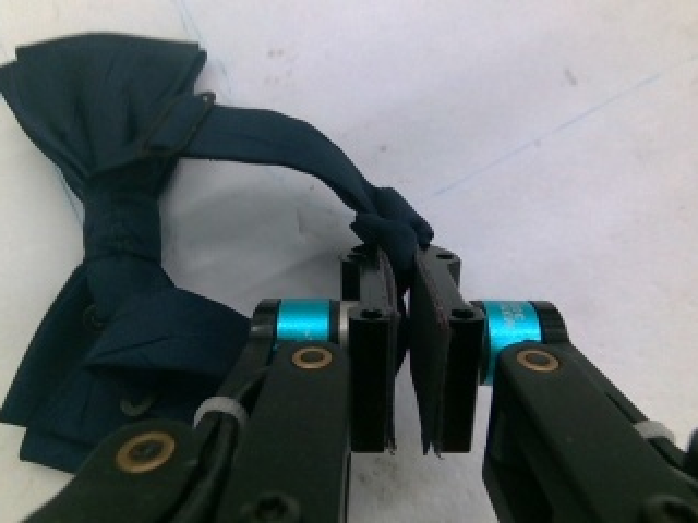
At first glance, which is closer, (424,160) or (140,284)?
(140,284)

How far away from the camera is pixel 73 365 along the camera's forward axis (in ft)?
0.306

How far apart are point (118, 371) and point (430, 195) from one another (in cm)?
8.7

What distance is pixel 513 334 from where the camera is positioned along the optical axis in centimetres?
7.7

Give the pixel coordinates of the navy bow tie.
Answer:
(118, 271)

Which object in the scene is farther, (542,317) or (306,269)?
(306,269)

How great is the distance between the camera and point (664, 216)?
0.127 metres

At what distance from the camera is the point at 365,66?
138 millimetres

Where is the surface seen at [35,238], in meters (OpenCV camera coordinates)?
(-0.086, -0.006, 0.128)

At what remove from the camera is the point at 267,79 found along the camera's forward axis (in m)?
0.138

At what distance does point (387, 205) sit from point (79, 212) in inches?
3.46

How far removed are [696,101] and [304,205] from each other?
0.382 ft

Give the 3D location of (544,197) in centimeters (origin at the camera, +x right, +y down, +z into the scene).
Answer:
(5.3, -1.8, 12.9)

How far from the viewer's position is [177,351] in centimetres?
8.7

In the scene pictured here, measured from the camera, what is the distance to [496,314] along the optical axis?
79 millimetres

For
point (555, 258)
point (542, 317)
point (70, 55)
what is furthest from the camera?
point (555, 258)

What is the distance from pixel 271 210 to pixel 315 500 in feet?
0.305

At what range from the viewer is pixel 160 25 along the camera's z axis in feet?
0.467
